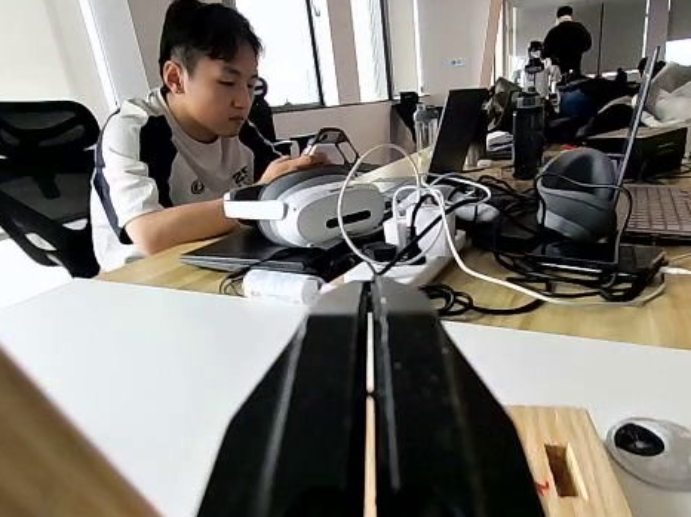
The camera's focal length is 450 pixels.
- Range to the spot at pixel (392, 234) in centimetres?
- 58.7 centimeters
- Say the depth of the spot at pixel (151, 372). I need it in centimetres.
- 41.8 centimeters
- What's the distance to the spot at pixel (556, 163) from the camera position in centimetres?
- 66.9 centimeters
